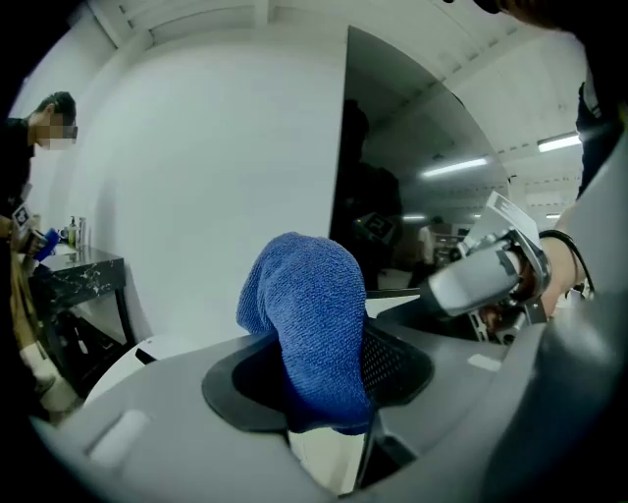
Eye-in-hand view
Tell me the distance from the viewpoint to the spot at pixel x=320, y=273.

8.5 centimetres

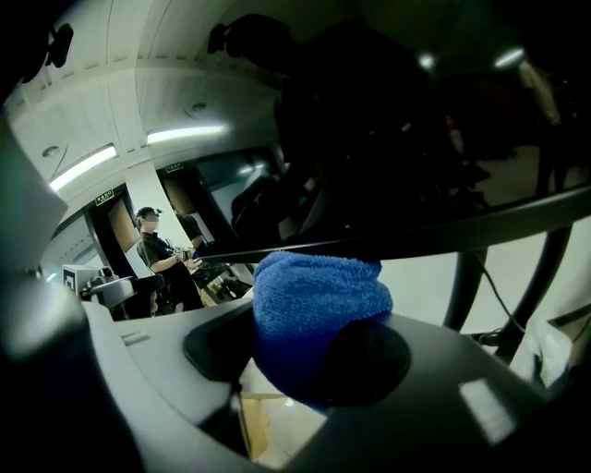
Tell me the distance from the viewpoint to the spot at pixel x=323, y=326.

7.4 centimetres

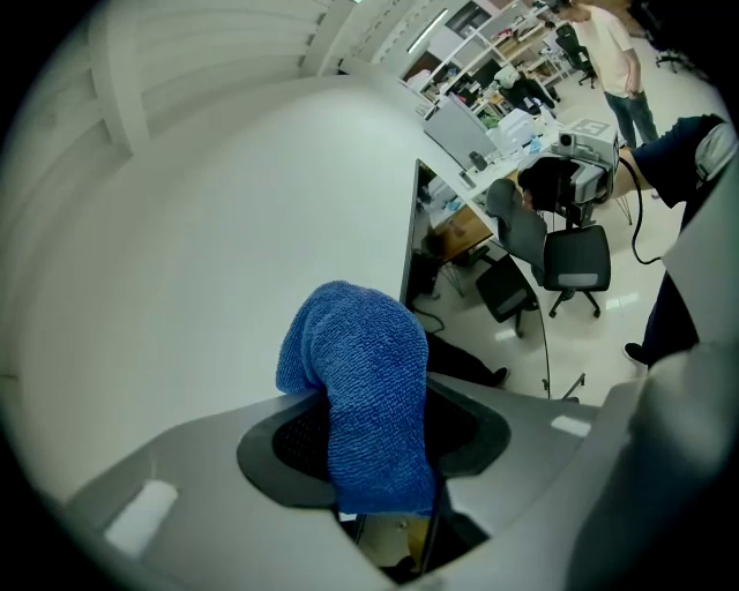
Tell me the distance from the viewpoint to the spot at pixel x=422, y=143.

138.7 centimetres

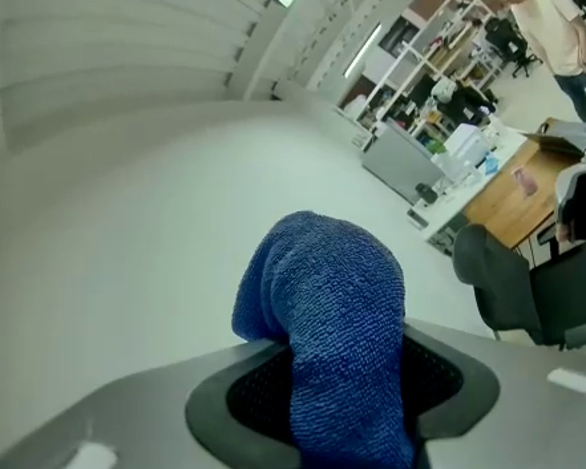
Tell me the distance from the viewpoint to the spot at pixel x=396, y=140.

166.1 centimetres

